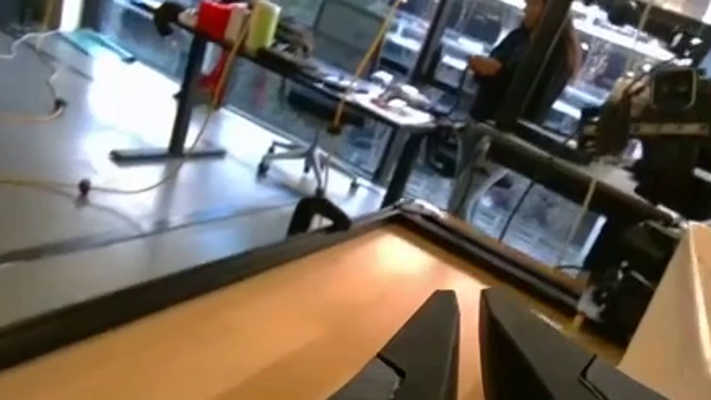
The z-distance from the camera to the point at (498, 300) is 10 centimetres.
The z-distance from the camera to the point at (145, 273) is 213 centimetres.
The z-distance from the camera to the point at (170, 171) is 314 centimetres.
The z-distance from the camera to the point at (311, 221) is 72 centimetres.
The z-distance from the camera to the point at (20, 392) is 34 centimetres.
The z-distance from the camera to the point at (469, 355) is 55 centimetres.
